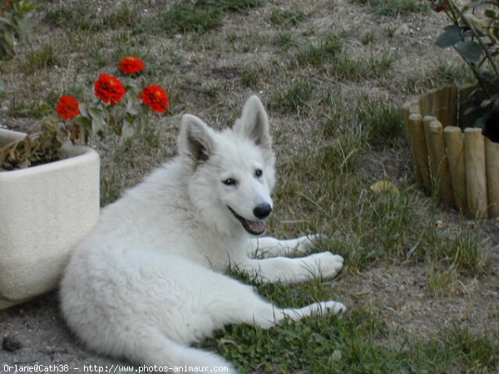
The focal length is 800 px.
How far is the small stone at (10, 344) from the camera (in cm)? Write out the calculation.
Endpoints: (1, 345), (22, 345)
Physical span ~ 10.1 cm
Apparent span = 22 - 1 = 21 px
Depth = focal length * physical span / apparent span = 800 * 10.1 / 21 = 384.8 cm
